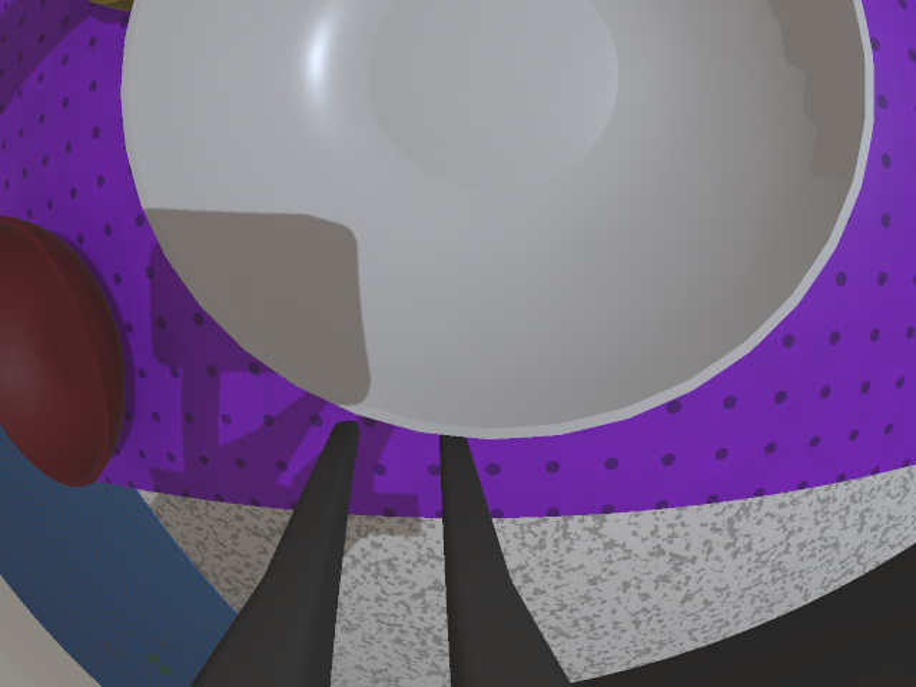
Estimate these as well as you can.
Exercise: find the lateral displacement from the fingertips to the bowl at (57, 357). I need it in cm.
Looks like 19.9 cm to the left.
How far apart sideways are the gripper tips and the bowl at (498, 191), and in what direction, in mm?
31 mm to the right, roughly.
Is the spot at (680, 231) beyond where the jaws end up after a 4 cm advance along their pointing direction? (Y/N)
N
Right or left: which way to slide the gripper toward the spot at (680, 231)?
Pretty sure it's right.
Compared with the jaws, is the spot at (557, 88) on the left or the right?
I'm going with right.
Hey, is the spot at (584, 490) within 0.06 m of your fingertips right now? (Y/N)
N
